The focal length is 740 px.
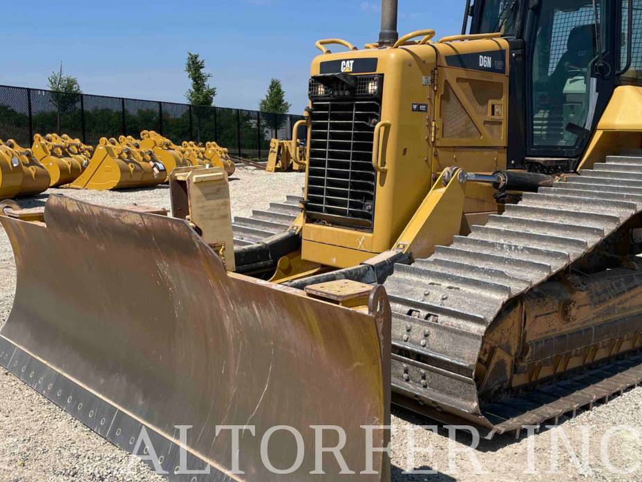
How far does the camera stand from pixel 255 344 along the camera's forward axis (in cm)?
349

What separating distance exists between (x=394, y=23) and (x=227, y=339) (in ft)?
9.67

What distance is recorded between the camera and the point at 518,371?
15.4 ft

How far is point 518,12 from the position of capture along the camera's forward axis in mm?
5711

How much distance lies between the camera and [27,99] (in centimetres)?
2317

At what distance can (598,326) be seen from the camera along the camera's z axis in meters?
5.25

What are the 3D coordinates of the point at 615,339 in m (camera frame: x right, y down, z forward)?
(2.23, 0.75, 5.48)

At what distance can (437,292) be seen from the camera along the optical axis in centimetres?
429

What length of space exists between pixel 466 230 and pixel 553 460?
6.31 ft

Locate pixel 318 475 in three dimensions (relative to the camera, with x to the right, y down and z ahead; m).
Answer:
(-0.01, 0.99, 3.13)

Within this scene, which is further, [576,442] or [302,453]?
[576,442]

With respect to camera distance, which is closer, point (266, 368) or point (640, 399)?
point (266, 368)

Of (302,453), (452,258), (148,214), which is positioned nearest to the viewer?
(302,453)

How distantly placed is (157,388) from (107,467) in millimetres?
477

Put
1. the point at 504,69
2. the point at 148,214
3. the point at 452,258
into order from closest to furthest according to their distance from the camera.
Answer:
the point at 148,214 → the point at 452,258 → the point at 504,69

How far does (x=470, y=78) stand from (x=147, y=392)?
3.12m

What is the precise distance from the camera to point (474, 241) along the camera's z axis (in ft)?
15.9

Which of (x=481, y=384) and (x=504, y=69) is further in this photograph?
(x=504, y=69)

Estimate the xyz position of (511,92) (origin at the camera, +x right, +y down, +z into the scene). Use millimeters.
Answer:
(1466, -1142, 5655)

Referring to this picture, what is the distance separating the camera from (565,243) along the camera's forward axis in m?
4.51

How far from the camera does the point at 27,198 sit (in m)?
15.4

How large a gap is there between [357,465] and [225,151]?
2142 centimetres

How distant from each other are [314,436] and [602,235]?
2370 millimetres
